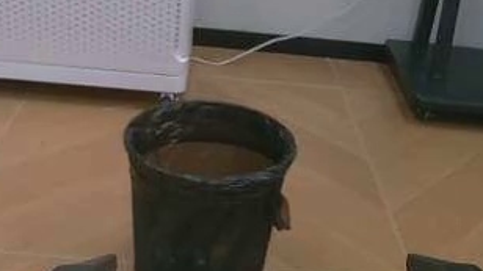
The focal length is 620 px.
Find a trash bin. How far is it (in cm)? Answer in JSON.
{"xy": [209, 162], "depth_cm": 98.1}
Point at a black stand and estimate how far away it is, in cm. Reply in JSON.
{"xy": [443, 77], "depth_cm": 162.9}
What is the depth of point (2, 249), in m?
0.996
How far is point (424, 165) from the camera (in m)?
1.396
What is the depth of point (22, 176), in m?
1.192
